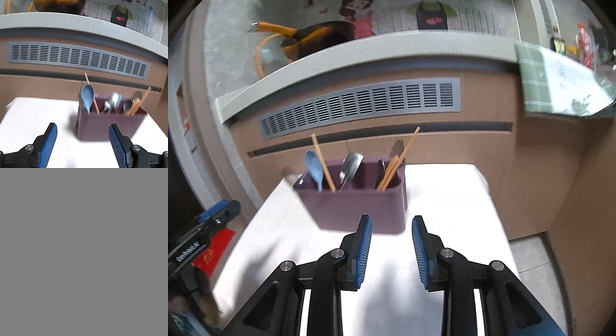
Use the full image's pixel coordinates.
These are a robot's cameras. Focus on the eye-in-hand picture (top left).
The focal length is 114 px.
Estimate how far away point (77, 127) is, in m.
0.34
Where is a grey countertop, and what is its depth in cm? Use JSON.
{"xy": [54, 21], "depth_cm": 30.2}
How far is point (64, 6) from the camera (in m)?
0.44
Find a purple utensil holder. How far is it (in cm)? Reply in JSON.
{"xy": [104, 124], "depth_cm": 26.3}
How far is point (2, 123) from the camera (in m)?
0.28
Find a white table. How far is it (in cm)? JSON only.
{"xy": [45, 118], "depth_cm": 35.0}
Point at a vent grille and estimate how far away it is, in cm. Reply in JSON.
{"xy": [78, 59], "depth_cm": 39.6}
